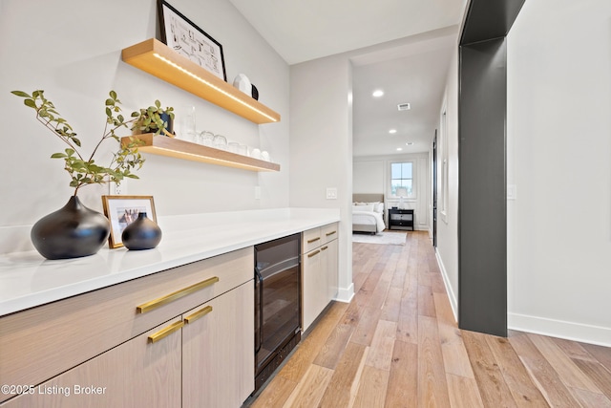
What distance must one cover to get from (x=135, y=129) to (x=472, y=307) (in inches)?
102

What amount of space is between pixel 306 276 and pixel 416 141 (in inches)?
239

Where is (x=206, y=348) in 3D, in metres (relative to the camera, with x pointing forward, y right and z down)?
(1.00, -0.38, 0.56)

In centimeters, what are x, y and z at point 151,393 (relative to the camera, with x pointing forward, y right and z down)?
(80, -48, 58)

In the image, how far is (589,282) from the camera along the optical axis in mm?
1877

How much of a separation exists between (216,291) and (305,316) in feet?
3.27

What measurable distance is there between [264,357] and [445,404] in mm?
947

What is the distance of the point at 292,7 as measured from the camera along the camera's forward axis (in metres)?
2.00

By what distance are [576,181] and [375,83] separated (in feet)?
7.70

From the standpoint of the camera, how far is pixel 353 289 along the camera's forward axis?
2.84 meters

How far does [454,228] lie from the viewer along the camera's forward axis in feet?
7.84

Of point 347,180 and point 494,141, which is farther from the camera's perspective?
point 347,180

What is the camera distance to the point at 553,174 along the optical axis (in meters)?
1.94

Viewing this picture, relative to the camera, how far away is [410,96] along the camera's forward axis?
3.83 m

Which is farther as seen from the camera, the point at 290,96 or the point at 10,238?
the point at 290,96

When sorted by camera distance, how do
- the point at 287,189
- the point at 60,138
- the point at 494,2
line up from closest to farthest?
the point at 60,138 → the point at 494,2 → the point at 287,189

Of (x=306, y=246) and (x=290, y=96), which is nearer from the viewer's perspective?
(x=306, y=246)

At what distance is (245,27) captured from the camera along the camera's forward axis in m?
2.17

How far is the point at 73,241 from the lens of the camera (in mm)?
815

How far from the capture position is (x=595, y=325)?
6.08ft

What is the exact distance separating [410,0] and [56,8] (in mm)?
2121

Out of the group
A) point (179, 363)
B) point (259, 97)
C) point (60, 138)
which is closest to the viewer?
point (179, 363)

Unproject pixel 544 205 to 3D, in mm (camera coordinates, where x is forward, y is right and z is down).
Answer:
(1960, 1812, 14)
